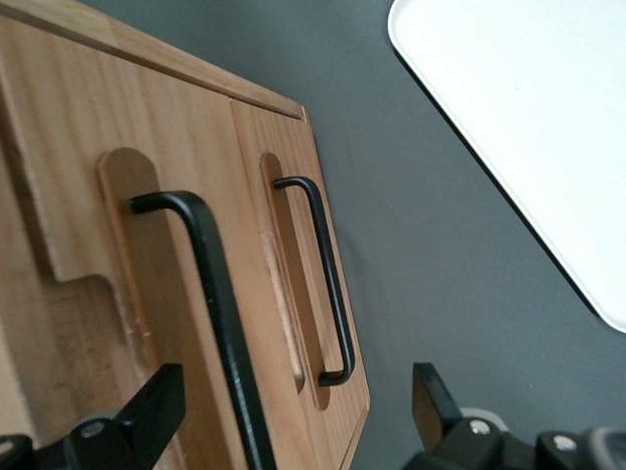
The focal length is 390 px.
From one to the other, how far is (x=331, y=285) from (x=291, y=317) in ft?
0.13

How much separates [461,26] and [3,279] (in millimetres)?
386

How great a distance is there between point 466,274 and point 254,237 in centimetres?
23.8

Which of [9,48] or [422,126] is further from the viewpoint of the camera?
[422,126]

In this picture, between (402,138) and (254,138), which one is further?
(402,138)

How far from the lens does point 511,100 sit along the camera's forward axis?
34.9 cm

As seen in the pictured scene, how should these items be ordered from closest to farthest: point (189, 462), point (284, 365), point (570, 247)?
point (189, 462)
point (284, 365)
point (570, 247)

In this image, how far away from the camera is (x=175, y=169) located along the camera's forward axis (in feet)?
0.64

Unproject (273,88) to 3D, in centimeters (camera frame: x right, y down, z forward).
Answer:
(-4.3, -16.0, 42.3)

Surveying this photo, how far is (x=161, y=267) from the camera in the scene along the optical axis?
0.17m

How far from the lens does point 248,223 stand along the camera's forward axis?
25.5cm

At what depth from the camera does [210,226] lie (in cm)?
15.7

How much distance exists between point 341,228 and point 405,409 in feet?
0.72

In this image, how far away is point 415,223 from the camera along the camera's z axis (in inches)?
15.73

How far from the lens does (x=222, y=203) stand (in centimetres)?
22.8

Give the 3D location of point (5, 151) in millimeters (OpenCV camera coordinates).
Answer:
(-96, -26, 121)

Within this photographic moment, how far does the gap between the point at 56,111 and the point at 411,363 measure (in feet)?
1.31

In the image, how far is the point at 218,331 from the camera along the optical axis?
0.502 feet

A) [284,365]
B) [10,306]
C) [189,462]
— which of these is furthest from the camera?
[284,365]

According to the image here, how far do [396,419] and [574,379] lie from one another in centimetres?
18.9

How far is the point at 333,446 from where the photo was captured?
0.33 m

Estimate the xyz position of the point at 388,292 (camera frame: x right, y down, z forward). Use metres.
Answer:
(0.082, 0.063, 0.423)

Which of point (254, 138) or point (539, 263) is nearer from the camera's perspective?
point (254, 138)
